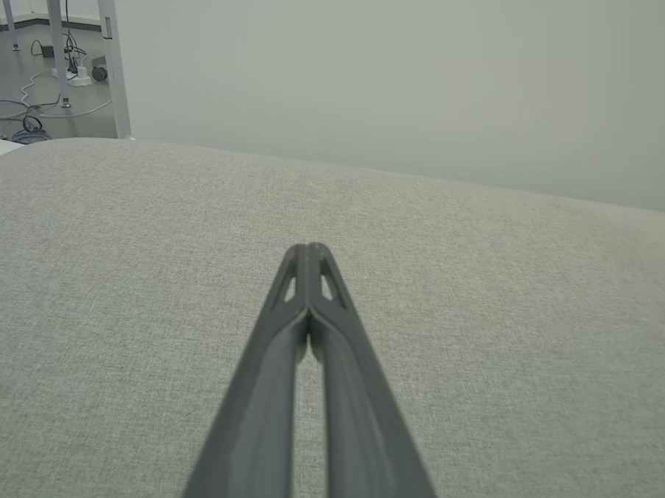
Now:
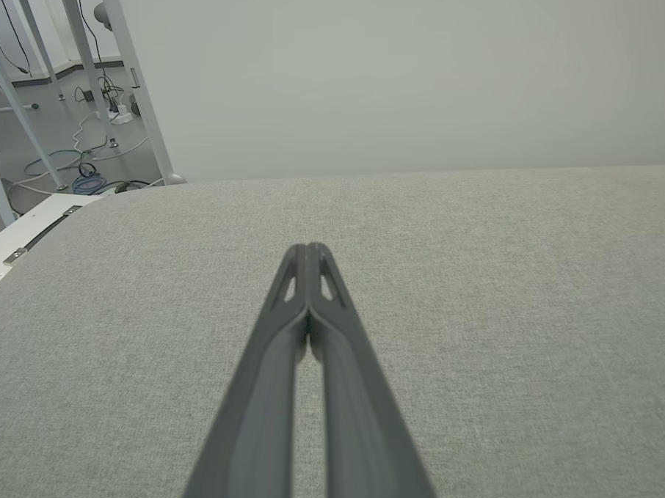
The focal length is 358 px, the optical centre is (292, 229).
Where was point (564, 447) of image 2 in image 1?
[488, 407]
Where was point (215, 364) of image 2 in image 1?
[159, 302]
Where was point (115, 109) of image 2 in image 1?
[74, 70]
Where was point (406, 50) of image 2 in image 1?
[383, 58]
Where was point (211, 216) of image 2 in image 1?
[171, 171]
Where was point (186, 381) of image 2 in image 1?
[125, 314]
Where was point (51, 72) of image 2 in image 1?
[9, 20]
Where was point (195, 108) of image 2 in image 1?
[167, 72]
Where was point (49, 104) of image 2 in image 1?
[0, 52]
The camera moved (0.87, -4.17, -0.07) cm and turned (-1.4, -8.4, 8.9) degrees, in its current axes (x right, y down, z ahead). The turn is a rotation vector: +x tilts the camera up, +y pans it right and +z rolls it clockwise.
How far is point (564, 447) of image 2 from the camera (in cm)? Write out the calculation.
Match in image 1: (488, 407)
Lens distortion: too large to triangulate
Estimated depth ≈ 18.9 cm
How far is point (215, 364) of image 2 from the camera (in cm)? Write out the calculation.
Match in image 1: (159, 302)
Lens distortion: small
Without the rotation = (159, 302) rotated by (1.4, 8.4, -8.9) degrees = (228, 305)
Disparity in y = 305 − 364 = -59 px
Pixels from centre = 305 − 229 = 76 px
Depth = (focal length × move down − pixels from centre × move ahead) / disparity = (358 × (-4.17) − 76 × (-0.07)) / (-59) = (-1492.86 − (-5.32)) / (-59) = -1487.54 / (-59) = 25.2 cm
